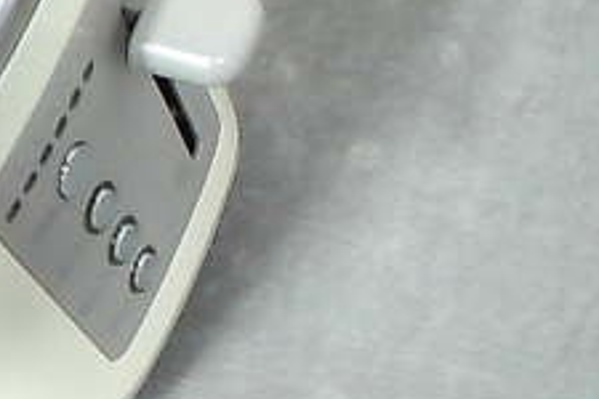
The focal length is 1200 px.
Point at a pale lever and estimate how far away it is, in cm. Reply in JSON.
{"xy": [193, 25], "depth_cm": 28.4}
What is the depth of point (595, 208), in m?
0.387
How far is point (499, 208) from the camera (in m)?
0.395
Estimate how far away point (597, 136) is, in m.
0.396
